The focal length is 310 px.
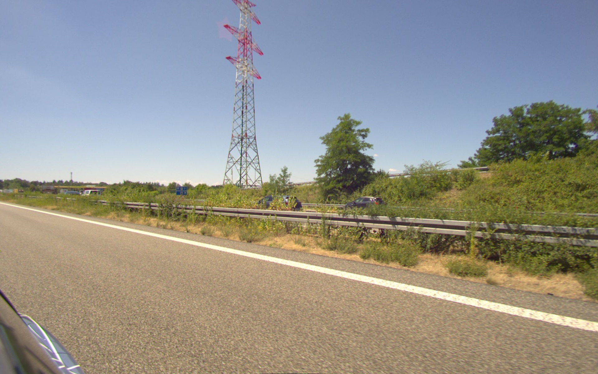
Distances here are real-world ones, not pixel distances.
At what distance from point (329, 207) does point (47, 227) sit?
12371 millimetres

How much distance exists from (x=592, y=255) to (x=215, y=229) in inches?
400

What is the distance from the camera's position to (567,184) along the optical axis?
83.1ft

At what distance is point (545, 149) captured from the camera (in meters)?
36.4

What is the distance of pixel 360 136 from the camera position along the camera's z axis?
40.6m

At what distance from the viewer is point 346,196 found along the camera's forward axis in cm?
3926

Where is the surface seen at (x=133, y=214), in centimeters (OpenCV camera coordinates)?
(-877, 152, 1698)

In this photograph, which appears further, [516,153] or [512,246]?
[516,153]

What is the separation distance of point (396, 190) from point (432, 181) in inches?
175

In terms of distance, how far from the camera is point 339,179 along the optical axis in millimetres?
40577

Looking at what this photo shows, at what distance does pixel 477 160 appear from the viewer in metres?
42.5

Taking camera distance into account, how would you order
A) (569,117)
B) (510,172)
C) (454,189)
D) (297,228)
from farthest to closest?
(569,117) > (454,189) > (510,172) > (297,228)

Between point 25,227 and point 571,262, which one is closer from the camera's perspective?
point 571,262

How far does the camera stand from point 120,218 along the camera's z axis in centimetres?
1681

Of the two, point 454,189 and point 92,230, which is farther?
point 454,189

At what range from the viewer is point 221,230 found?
11233mm

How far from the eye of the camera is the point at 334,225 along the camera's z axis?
8607 mm

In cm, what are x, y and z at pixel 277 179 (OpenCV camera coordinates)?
(-284, -92, 5055)

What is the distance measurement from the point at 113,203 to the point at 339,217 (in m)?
17.4

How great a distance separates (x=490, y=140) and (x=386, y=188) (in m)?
16.8

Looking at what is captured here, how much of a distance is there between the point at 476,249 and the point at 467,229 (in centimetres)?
58

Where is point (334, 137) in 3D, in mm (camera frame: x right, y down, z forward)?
(5286, -6187, 40571)

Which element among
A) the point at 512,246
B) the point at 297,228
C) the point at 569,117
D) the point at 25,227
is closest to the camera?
the point at 512,246
